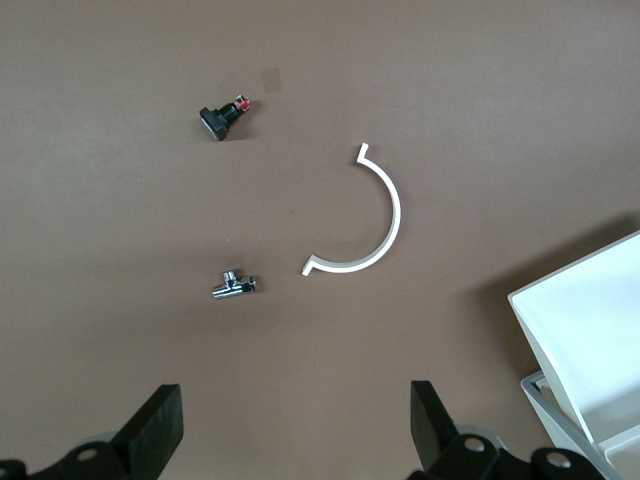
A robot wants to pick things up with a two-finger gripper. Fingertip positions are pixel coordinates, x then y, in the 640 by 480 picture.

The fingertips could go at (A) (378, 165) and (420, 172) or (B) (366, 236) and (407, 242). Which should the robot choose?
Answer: B

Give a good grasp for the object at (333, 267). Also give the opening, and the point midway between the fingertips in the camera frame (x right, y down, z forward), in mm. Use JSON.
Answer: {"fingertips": [[378, 232], [399, 242]], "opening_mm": 32, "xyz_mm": [91, -10, 536]}

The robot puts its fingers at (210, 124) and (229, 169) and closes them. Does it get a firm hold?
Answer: No

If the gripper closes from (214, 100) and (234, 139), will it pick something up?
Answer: Yes

